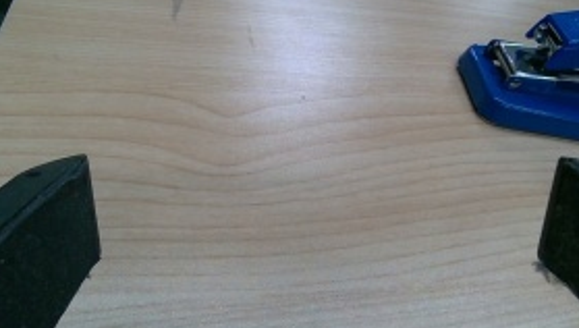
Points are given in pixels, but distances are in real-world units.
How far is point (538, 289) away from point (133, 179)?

13.2 centimetres

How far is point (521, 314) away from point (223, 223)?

9.3 centimetres

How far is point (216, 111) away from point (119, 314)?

8.3 centimetres

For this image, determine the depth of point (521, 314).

13.5 centimetres

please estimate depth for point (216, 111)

17.0 centimetres

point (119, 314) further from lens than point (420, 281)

No

